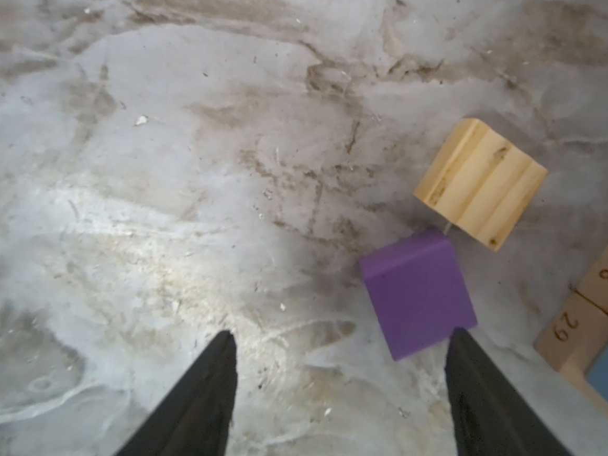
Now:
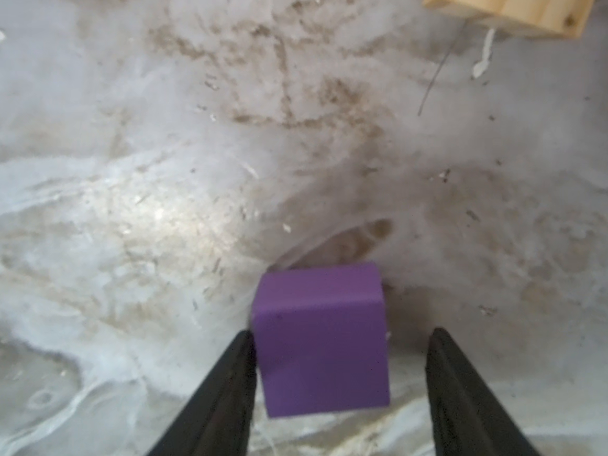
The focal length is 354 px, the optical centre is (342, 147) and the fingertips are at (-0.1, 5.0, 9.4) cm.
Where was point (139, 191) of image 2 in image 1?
[190, 248]
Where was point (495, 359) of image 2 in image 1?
[399, 453]
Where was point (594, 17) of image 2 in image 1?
[510, 238]
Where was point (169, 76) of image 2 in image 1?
[242, 181]
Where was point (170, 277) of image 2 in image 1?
[186, 316]
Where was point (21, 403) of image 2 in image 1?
[23, 383]
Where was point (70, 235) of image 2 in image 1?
[127, 263]
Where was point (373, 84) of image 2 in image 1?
[370, 229]
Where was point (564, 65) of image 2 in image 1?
[490, 258]
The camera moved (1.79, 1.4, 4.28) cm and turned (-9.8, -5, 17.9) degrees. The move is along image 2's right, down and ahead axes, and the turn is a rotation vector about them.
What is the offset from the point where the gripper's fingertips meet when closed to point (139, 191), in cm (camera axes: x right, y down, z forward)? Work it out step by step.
Same point in image 1: (190, 248)
Lens distortion: small
Without the rotation = (190, 248) rotated by (9.8, 5, -17.9) degrees = (257, 218)
Parallax in x = 257 - 139 = 118 px
Pixels from centre = 257 - 342 = -85 px
Depth = (focal length · move right - pixels from centre · move ahead) / parallax = (354 · 1.79 - (-85) · 4.28) / 118 = (633.66 - (-363.8)) / 118 = 997.46 / 118 = 8.5 cm
Right of the camera = (x - centre x) · depth / focal length = (139 - 342) · 8.5 / 354 = -4.9 cm
Down from the camera = (y - centre y) · depth / focal length = (191 - 147) · 8.5 / 354 = 1.1 cm
Offset = (right, down, depth) - fingertips = (-4.9, 1.1, 8.5) - (-0.1, 5.0, 9.4) = (-4.8, -3.9, -0.9) cm
If I closed now, would that point be between the fingertips? no
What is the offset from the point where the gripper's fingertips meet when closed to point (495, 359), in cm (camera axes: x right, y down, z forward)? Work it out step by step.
Same point in image 1: (399, 453)
Lens distortion: small, but non-square pixels can throw off triangulation
Estimated depth ≈ 10.0 cm
Right of the camera ≈ 4.3 cm
Down from the camera ≈ 5.6 cm
Offset = (right, down, depth) - fingertips = (4.3, 5.6, 10.0) - (-0.1, 5.0, 9.4) = (4.4, 0.6, 0.6) cm
If I closed now, would that point be between the fingertips? maybe
